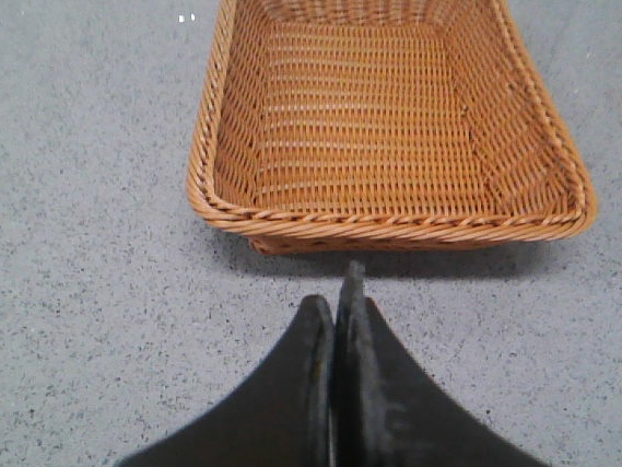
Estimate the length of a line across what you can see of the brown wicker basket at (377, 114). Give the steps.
Physical size ~ 24.1 cm
Edges: (199, 114), (556, 114)
Size in pixels = 556 - 199 = 357 px
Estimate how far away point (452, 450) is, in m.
0.064
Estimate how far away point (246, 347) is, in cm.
31.4
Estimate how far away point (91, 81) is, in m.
0.465
